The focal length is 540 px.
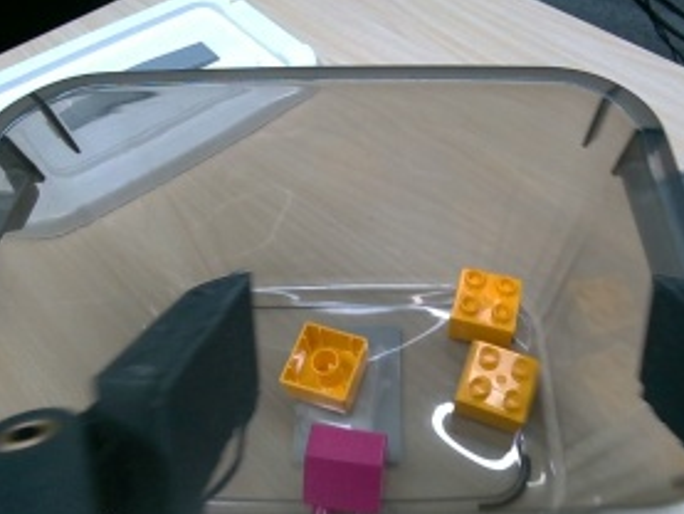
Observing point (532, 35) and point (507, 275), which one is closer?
point (507, 275)

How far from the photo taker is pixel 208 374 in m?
0.08

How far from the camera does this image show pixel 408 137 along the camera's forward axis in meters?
0.22

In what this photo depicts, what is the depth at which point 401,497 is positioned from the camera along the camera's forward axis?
0.768 ft

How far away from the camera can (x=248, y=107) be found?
0.720 ft

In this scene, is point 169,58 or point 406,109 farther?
point 169,58

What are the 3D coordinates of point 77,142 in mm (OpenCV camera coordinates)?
(-103, -45, 224)

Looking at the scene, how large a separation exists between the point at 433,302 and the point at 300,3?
0.31m

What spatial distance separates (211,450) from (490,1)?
1.542 feet

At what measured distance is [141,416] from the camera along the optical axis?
6.5 centimetres

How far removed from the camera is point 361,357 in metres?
0.25

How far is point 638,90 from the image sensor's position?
1.227 ft

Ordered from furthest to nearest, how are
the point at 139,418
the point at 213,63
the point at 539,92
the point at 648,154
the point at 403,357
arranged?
the point at 213,63 → the point at 403,357 → the point at 539,92 → the point at 648,154 → the point at 139,418

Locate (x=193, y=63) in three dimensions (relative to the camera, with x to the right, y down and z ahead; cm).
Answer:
(-10.9, -14.5, 41.8)

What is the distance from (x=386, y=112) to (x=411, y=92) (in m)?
0.01

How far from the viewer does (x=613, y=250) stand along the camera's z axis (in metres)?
0.19

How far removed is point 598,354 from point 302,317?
0.499ft
